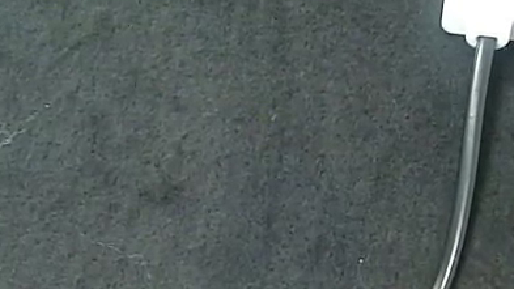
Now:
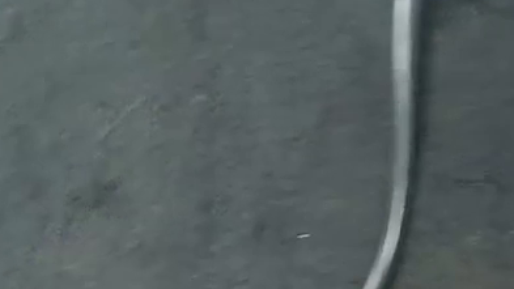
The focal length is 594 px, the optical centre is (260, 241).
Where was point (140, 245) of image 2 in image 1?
[202, 246]
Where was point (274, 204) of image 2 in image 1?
[335, 226]
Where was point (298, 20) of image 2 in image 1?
[377, 57]
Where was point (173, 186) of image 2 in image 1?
[240, 195]
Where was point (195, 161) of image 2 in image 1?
[264, 175]
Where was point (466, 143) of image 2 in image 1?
out of view
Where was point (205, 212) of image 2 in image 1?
[269, 224]
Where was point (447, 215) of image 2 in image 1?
[500, 259]
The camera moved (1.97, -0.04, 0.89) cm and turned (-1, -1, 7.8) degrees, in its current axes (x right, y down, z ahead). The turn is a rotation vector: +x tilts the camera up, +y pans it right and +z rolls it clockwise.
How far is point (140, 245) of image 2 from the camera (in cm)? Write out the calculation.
In image 1: (202, 246)
Lens distortion: small
Corrected for the turn = (202, 246) rotated by (1, 1, -7.8) degrees = (213, 243)
Disparity in x = 213 - 140 = 73 px
Pixels from centre = 213 - 260 = -47 px
Depth = (focal length * move right - pixels from centre * move ahead) / disparity = (594 * 1.97 - (-47) * 0.89) / 73 = (1170.18 - (-41.83)) / 73 = 1212.01 / 73 = 16.6 cm
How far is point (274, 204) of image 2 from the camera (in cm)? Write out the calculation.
In image 1: (335, 226)
Lens distortion: small
Corrected for the turn = (335, 226) rotated by (1, 1, -7.8) degrees = (342, 205)
Disparity in x = 342 - 274 = 68 px
Pixels from centre = 342 - 260 = 82 px
Depth = (focal length * move right - pixels from centre * move ahead) / disparity = (594 * 1.97 - 82 * 0.89) / 68 = (1170.18 - 72.98) / 68 = 1097.2 / 68 = 16.1 cm
